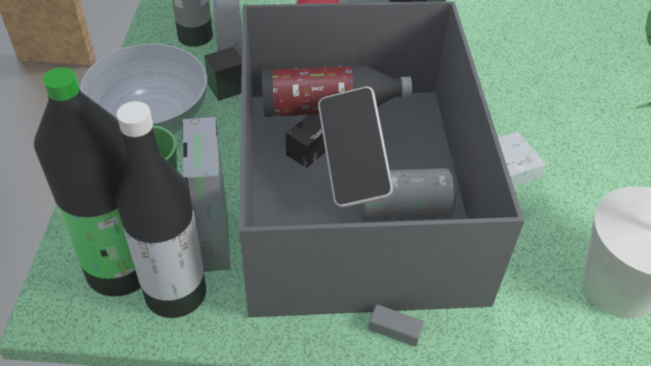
depth of the phone at (x=354, y=147)
Tell me briefly.
Answer:
Somewhere near 36.8 inches.
Is the box at (x=206, y=190) more remote from the camera than the bottle at (x=322, y=83)? Reply YES or NO.
Answer:
NO
How far from the camera would you say the spot at (x=330, y=329) is? Tell me briefly.
Answer:
33.9 inches or so.
Find which of the block at (x=396, y=325) and the spot at (x=44, y=72) lies farther from the camera. Answer in a sentence.
Answer:
The spot at (x=44, y=72) is the more distant one.
I need the depth offset of the spot at (x=368, y=59) relative to the spot at (x=476, y=191), please. Answer in a sentence.
Answer:
The spot at (x=368, y=59) is farther by 6.4 inches.
Straight-line distance, the spot at (x=44, y=72) to the spot at (x=647, y=305)? Tell me briefly.
Answer:
roughly 78.3 inches
